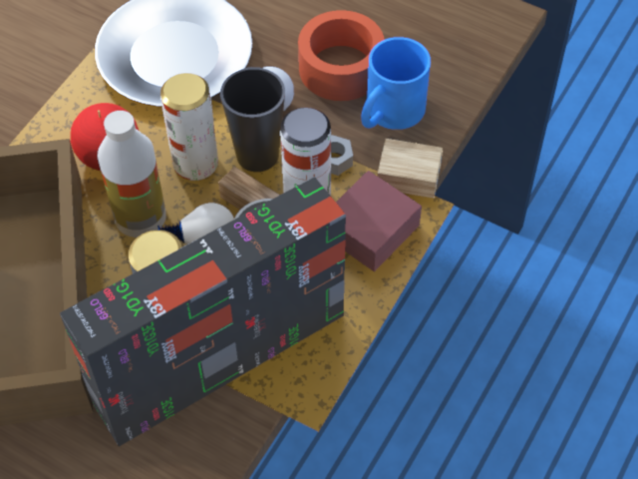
Query: What's the depth to the can at x=189, y=126?
Options: 2.2 meters | 1.3 meters
Result: 1.3 meters
Query: The spot at pixel x=144, y=46 nearer to the lens than the spot at pixel x=570, y=384?
Options: Yes | No
Result: Yes
Query: What's the camera's distance to the box at x=377, y=220?
Options: 1.3 meters | 2.7 meters | 11.4 meters | 5.6 meters
Result: 1.3 meters
Query: I'd like the distance from the camera to the cup at x=254, y=130.
Options: 0.6 meters | 0.3 meters | 0.2 meters | 1.3 meters
Result: 1.3 meters
Query: How much more depth does the spot at pixel x=203, y=89 have than the spot at pixel x=120, y=372?
Options: 0.2 meters | 0.1 meters
Result: 0.2 meters
